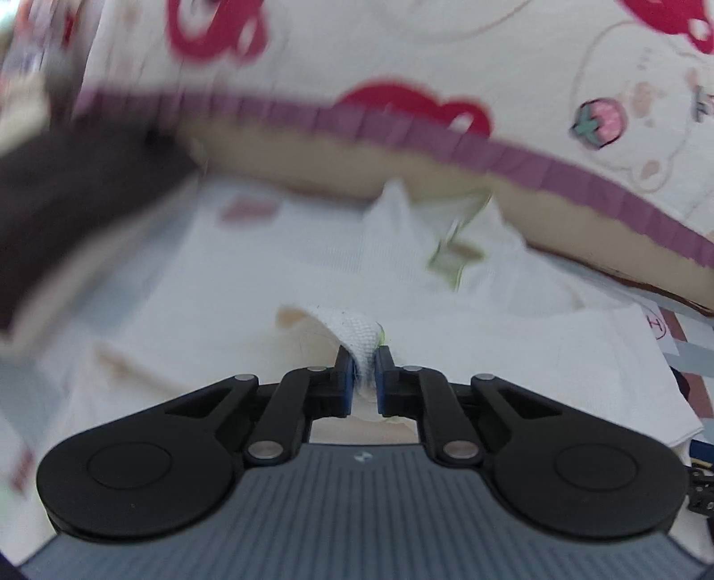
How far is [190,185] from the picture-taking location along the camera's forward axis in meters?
0.387

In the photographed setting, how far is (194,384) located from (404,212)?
0.284 m

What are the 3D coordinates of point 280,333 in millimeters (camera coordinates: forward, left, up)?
(246, 62, -35)

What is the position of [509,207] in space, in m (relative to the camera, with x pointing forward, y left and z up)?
(0.398, -0.192, 0.103)

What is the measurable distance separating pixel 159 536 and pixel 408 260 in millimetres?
309

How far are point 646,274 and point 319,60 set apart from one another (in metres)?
0.558

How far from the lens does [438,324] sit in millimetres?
270

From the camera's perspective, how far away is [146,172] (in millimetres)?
296

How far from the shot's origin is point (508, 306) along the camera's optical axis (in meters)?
0.295

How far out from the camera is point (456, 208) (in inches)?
15.99

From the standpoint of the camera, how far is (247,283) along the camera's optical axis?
28.3 cm

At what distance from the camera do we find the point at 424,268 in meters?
0.319

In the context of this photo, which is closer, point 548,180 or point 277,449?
point 277,449

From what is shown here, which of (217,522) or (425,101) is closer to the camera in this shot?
(217,522)

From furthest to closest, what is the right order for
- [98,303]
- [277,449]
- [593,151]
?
[593,151] > [98,303] > [277,449]

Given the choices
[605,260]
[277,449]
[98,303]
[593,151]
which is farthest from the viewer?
[605,260]

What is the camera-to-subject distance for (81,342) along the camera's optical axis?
8.33 inches

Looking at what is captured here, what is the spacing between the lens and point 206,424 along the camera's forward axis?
0.220ft

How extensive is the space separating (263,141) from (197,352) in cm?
32.9

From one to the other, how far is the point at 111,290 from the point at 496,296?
373mm

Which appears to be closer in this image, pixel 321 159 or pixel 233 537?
pixel 233 537

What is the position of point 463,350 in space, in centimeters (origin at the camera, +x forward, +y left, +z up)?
(25.4, -8.0, -5.0)

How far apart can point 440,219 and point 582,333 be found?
0.690 ft
